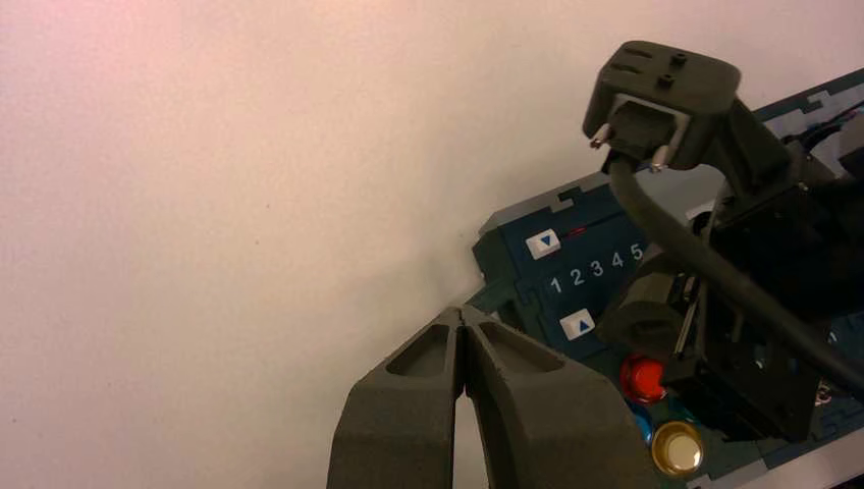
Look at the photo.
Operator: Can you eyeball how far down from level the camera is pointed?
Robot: 82 degrees
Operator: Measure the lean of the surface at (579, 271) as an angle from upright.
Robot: 89 degrees
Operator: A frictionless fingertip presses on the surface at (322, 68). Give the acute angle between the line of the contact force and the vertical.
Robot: 0 degrees
